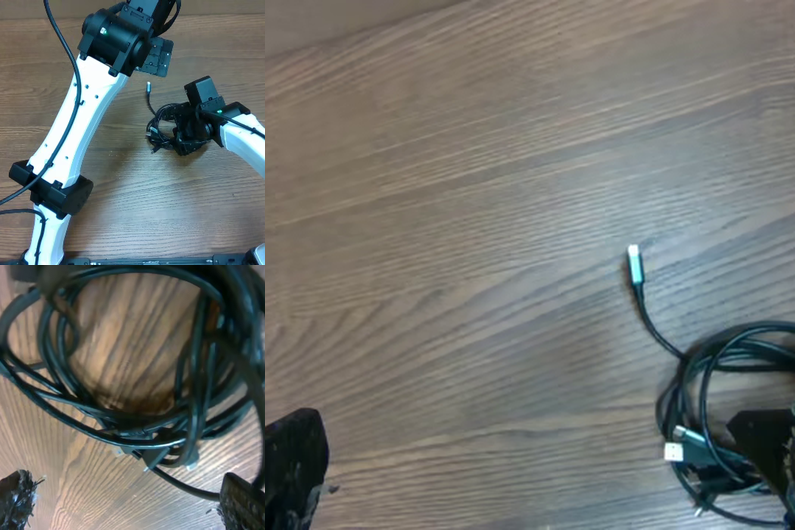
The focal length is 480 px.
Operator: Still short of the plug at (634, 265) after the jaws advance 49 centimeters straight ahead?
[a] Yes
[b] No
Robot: [b]
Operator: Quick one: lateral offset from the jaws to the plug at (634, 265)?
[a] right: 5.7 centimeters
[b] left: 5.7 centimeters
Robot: [a]
